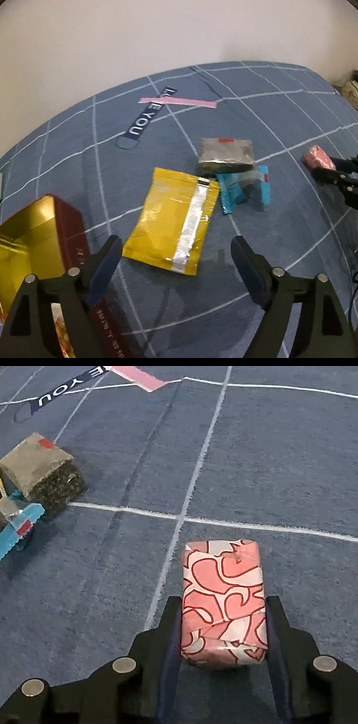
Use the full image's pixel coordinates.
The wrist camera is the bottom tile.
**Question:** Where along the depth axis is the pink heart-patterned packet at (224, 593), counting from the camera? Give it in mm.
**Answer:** roughly 110 millimetres

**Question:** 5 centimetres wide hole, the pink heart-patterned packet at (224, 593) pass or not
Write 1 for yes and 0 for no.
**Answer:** 1

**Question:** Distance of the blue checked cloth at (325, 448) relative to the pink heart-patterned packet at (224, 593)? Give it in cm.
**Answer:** roughly 11.5 centimetres

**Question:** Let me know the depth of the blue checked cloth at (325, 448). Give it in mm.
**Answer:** roughly 176 millimetres

